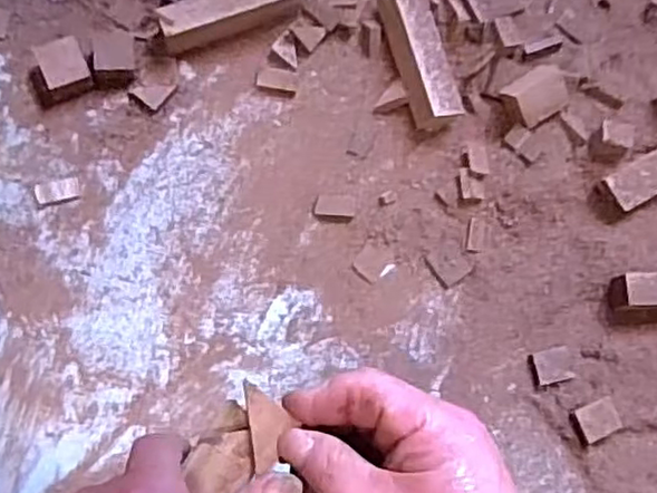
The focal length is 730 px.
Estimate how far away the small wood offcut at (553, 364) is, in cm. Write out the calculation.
Edge pixels: (533, 370), (573, 360)
Actual size ≈ 3.8 cm
Apparent size = √((573 - 533)² + (370 - 360)²) = 41 px
Distance from the camera = focal length × actual size / apparent size = 730 × 3.8 / 41 = 67.7 cm
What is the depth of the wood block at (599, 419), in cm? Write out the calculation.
Edge pixels: (576, 431), (618, 411)
Actual size ≈ 4.2 cm
Apparent size = √((618 - 576)² + (431 - 411)²) = 47 px
Distance from the camera = focal length × actual size / apparent size = 730 × 4.2 / 47 = 65.2 cm
